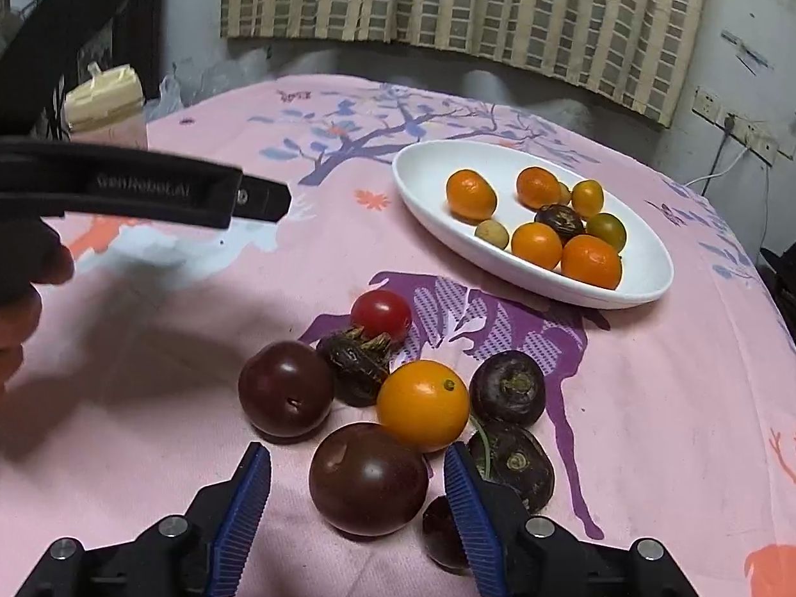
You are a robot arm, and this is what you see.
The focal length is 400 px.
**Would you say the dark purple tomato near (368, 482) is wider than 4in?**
no

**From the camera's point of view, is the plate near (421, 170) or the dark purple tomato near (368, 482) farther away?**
The more distant is the plate.

